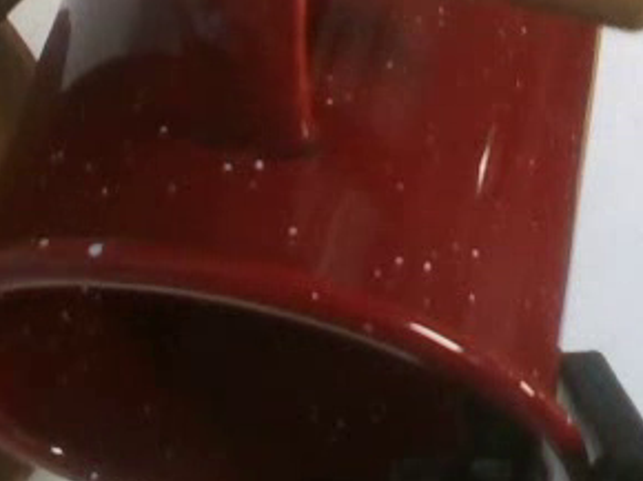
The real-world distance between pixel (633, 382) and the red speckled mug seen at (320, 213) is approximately 0.28 meters.
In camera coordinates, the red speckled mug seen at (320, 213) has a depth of 0.14 meters.
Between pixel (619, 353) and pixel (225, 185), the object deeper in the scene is pixel (619, 353).
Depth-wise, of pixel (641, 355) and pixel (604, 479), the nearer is pixel (604, 479).
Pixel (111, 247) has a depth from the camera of 0.14 meters.
